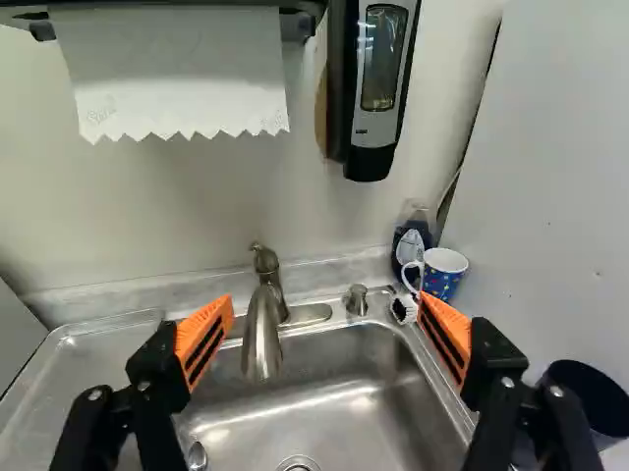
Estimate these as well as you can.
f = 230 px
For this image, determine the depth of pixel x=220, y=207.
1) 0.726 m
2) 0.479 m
2
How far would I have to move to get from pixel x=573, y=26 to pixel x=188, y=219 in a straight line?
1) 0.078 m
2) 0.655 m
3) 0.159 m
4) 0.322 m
2
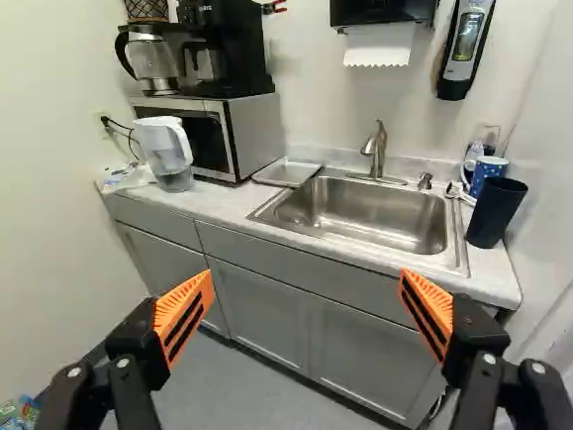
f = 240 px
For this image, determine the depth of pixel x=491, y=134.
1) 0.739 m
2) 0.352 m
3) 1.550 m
1
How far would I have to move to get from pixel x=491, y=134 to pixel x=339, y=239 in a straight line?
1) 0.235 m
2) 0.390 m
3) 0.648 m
3
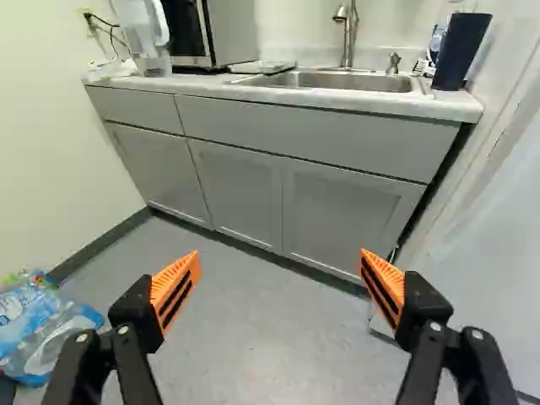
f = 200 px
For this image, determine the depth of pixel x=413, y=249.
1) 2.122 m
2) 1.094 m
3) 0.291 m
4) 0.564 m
4
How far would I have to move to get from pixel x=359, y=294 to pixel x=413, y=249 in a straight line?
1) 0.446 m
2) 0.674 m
1
